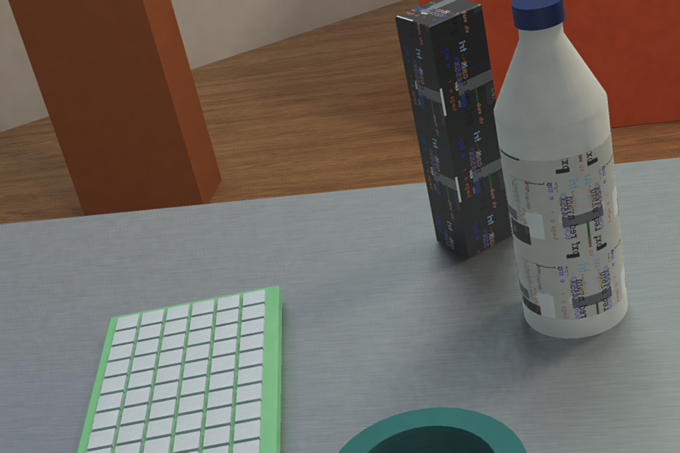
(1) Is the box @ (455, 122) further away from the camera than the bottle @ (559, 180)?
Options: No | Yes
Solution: Yes
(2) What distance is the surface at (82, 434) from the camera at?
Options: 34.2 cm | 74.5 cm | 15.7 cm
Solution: 74.5 cm
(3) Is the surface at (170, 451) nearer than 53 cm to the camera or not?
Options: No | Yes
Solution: No
